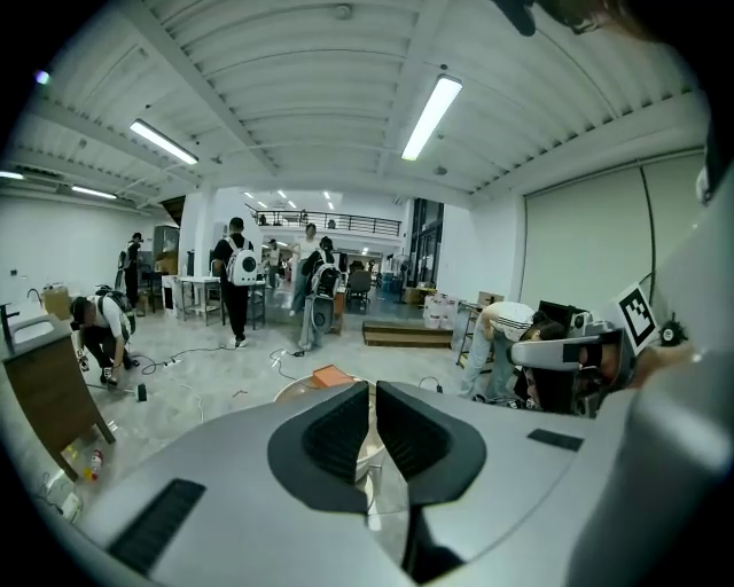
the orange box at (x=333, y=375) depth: 3.1 feet
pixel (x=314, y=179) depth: 9.1 feet
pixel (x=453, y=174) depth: 8.0 feet
